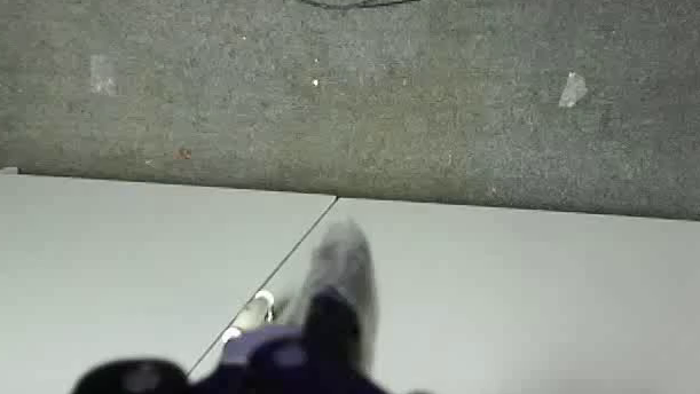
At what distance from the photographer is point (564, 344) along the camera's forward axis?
2.434ft

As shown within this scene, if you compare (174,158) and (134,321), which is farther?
(174,158)

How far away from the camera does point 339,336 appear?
12.6cm

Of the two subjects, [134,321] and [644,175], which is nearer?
[134,321]

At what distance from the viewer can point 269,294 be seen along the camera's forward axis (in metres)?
0.880

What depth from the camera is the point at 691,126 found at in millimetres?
1174

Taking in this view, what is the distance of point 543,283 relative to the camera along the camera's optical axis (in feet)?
2.950

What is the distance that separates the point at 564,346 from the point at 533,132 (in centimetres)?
54.9

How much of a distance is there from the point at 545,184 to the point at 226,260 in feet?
1.657

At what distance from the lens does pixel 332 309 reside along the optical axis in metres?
0.131

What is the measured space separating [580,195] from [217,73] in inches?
23.21

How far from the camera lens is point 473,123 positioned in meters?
1.246

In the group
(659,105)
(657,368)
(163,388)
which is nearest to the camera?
(163,388)

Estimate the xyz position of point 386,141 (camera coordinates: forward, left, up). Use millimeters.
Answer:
(1285, -57, 85)

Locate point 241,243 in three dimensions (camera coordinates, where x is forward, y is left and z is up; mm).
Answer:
(1078, 136, -59)

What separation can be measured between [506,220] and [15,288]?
2.029 feet

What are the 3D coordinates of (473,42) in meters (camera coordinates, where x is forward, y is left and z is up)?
(1.223, -0.182, 0.226)

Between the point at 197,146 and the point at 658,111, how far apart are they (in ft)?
2.331

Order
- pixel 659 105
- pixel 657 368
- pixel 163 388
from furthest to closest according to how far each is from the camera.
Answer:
1. pixel 659 105
2. pixel 657 368
3. pixel 163 388

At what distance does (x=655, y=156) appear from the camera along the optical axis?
1193mm

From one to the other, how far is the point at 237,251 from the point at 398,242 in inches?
7.83

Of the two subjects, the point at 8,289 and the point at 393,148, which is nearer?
the point at 8,289

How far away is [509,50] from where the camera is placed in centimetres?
121.3
